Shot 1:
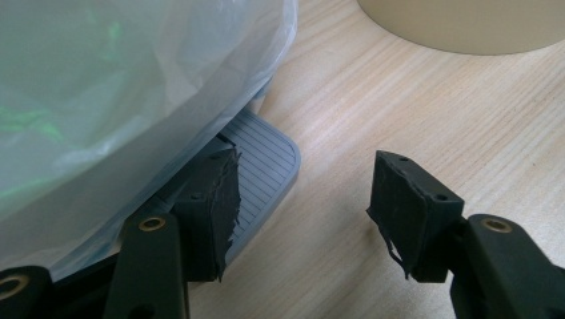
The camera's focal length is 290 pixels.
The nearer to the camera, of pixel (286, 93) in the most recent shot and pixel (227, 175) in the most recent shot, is pixel (227, 175) in the most recent shot.
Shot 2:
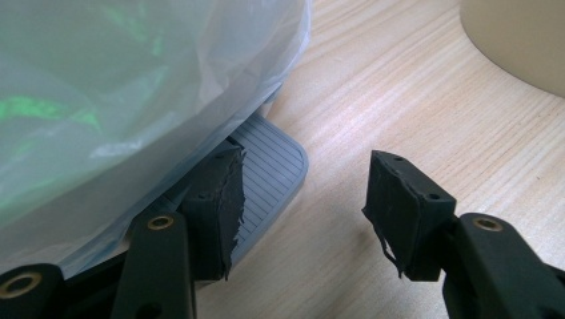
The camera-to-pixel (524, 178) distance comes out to 0.121 m.
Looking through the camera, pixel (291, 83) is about 0.159 m away.
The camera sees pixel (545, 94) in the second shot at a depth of 0.144 m.
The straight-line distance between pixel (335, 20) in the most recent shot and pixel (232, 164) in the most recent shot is 0.139 m.
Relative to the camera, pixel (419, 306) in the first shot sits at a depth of 0.098 m.
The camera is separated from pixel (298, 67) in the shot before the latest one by 0.158 m.
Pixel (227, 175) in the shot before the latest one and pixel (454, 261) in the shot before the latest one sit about 0.061 m from each other.
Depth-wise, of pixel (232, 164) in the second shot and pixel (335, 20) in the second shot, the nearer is pixel (232, 164) in the second shot.
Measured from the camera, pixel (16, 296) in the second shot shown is 0.048 m away.
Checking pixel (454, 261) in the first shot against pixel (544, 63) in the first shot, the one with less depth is pixel (454, 261) in the first shot.
